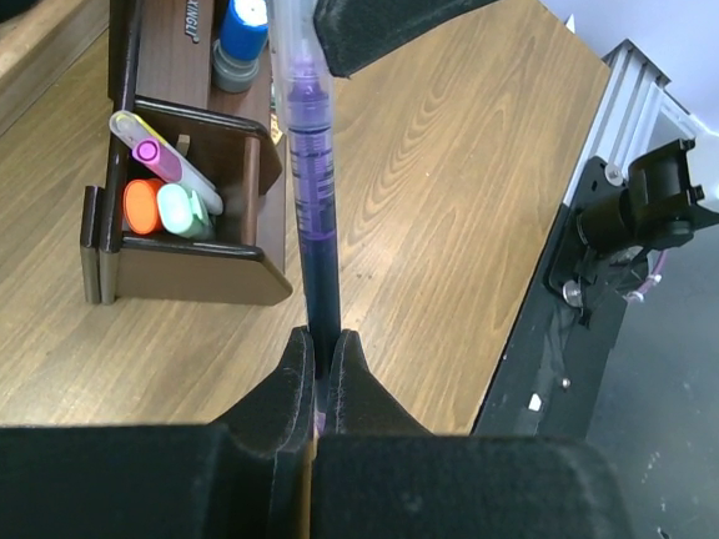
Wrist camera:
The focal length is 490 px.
**Question:** The point at (521,247) or the point at (79,46), farther from camera?
**Answer:** point at (521,247)

**Question:** Check which of the point at (638,125) and the point at (474,95) is farther from the camera.
**Answer:** point at (638,125)

**Question:** If I'm looking through this camera, how far away is the point at (553,220) in inches?
**Answer:** 21.9

